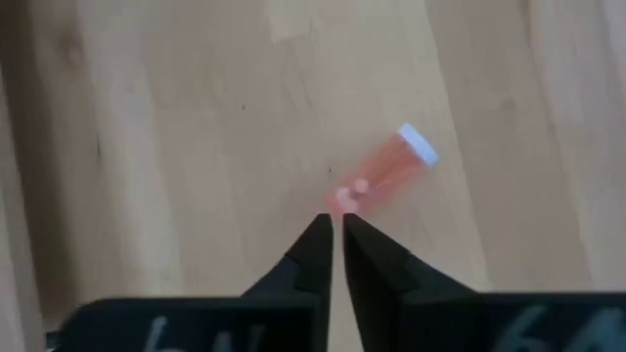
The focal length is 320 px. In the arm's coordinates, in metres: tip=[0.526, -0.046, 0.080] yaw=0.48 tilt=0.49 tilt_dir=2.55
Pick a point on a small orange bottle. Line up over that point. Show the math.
Small orange bottle: pixel (405, 156)
Where the gripper would land: (365, 214)
Gap right in the image ≈ 0.024 m
Gap up in the image ≈ 0.033 m
Image right, in the arm's axes = (cos(yaw), sin(yaw)) = (cos(0.48), sin(0.48)) = (0.887, 0.462)
Image up, in the arm's axes = (-sin(yaw), cos(yaw)) = (-0.462, 0.887)
Move = gap right × image right + gap up × image up = 0.024 × (0.887, 0.462) + 0.033 × (-0.462, 0.887) = (0.006, 0.040) m
New position = tip + move = (0.526, -0.046) + (0.006, 0.040) = (0.532, -0.006) m
Length of the move = √(0.006² + 0.040²) = 0.040 m
Lined up already (within 0.02 m)? 0.040 ≥ 0.02, so no
